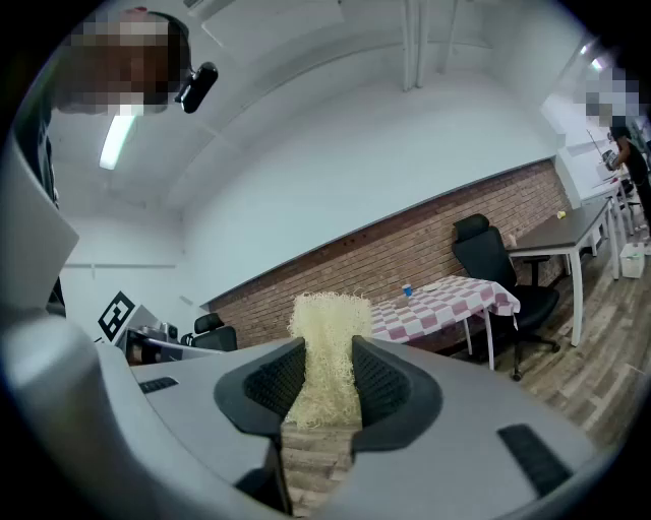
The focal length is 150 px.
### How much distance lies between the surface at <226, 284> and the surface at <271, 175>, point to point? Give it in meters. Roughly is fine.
It's about 1.5 m.

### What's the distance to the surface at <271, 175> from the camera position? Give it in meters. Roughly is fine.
The surface at <271, 175> sits about 1.6 m away.

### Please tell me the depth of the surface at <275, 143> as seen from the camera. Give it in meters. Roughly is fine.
The camera is 1.6 m from the surface at <275, 143>.

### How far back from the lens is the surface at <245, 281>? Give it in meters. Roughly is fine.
It's 1.7 m away.

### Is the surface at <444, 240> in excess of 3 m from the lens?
no

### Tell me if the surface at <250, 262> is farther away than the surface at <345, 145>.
yes

